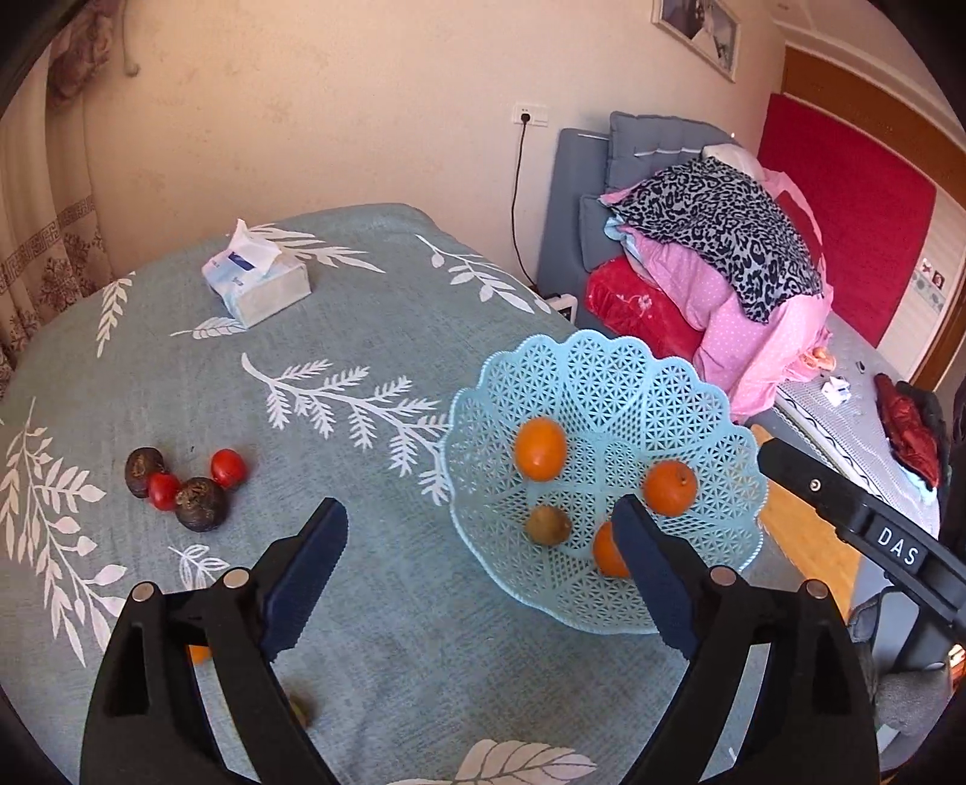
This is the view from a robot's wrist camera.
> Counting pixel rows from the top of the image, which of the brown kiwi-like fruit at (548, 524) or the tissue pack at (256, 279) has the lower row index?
The tissue pack.
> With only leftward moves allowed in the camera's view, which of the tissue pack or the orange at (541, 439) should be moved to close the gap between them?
The orange.
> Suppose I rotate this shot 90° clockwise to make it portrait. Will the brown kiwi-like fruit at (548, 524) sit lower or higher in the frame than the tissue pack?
Lower.
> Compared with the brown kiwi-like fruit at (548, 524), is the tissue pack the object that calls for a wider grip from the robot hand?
Yes.
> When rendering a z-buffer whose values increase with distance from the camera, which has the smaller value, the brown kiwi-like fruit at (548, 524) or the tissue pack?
The brown kiwi-like fruit.
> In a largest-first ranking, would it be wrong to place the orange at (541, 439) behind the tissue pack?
No.
